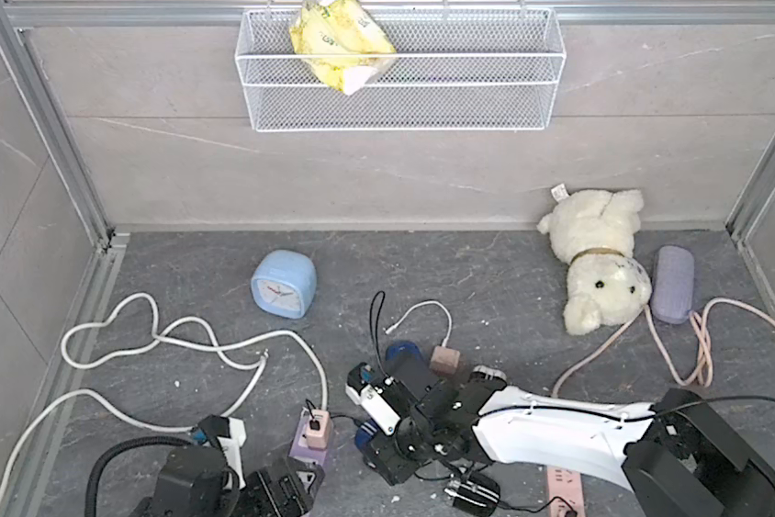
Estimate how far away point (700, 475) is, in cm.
55.0
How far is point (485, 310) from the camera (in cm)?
111.5
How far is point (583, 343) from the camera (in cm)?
107.3
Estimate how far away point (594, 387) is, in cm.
102.4
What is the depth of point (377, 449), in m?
0.82
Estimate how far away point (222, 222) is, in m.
1.27
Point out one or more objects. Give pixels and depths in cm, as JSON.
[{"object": "lavender oval case", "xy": [672, 295], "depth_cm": 109.6}, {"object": "white teddy bear", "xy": [608, 282], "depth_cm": 104.8}]
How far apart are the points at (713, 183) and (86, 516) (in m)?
1.11
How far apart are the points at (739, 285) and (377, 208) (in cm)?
65.0
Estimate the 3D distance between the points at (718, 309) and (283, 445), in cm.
73.9
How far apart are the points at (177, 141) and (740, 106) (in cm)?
92.5
